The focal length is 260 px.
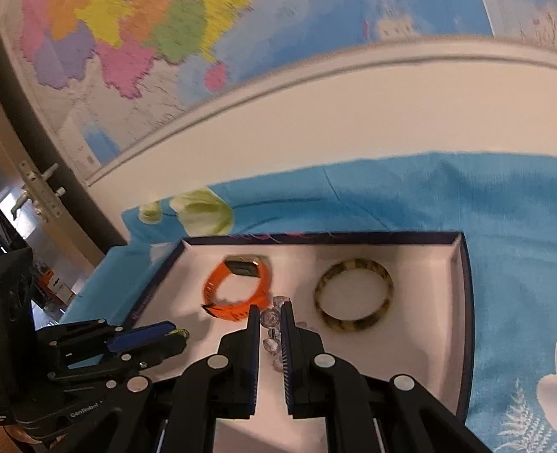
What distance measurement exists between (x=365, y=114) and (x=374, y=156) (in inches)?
1.78

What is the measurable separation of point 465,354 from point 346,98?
0.22 metres

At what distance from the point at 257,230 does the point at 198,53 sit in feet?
0.76

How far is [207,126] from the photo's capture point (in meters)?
0.29

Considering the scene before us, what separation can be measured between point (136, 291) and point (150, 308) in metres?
0.08

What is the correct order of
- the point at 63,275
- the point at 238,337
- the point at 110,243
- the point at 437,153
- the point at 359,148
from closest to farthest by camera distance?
1. the point at 238,337
2. the point at 437,153
3. the point at 359,148
4. the point at 110,243
5. the point at 63,275

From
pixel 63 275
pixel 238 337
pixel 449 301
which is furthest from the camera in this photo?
pixel 63 275

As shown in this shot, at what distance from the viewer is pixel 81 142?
1.338 feet

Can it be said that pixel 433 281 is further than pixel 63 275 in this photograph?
No

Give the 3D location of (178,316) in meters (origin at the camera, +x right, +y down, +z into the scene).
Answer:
(-0.104, 0.093, 0.242)

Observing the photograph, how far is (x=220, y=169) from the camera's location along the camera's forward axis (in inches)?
13.16

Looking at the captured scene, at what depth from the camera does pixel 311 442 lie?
0.11m

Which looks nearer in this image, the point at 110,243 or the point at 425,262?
the point at 425,262

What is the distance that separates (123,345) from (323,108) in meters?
0.27

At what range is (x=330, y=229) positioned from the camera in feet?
0.92

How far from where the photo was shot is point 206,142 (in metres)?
0.31

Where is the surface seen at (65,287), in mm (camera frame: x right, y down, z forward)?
(-2432, 636, 2152)

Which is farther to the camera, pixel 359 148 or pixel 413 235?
pixel 359 148

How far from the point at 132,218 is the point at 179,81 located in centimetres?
33.4

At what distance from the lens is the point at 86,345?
14.9cm

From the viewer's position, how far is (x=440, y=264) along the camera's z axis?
0.17 meters

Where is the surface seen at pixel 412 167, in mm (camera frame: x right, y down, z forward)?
(127, -58, 218)

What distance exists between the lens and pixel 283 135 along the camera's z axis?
0.27 meters
